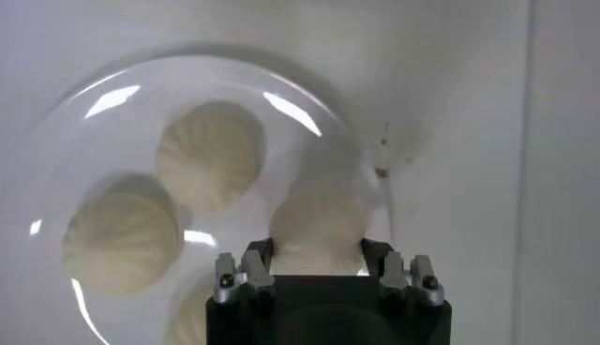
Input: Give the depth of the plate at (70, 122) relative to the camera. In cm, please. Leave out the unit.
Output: 25.4
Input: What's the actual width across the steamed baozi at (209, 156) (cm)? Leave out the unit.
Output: 9.0
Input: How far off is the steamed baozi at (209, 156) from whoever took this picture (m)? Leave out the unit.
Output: 0.276
